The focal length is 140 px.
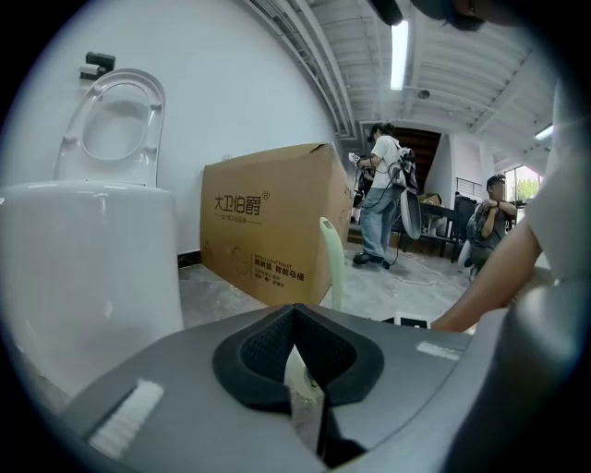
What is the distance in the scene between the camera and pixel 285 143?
139.8 centimetres

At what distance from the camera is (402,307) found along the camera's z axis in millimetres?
600

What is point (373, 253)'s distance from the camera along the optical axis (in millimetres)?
1242

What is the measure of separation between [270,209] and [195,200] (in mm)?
594

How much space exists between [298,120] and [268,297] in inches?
79.14

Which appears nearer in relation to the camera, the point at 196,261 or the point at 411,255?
the point at 196,261

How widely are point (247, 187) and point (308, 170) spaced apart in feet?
0.884

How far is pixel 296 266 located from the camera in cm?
48.5

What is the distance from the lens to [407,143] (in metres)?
2.462

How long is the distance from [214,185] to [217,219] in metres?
0.190

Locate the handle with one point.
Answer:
(331, 263)

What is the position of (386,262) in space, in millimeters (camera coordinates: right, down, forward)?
(880, 261, 1202)

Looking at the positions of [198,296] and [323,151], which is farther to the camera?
[198,296]

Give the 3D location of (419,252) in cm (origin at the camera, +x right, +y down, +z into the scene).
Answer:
(232.2, 31.4, 209.7)

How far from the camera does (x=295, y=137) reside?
1.516 m

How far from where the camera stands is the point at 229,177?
60.1 centimetres

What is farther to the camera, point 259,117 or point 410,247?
point 410,247

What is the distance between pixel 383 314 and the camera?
55.3 cm
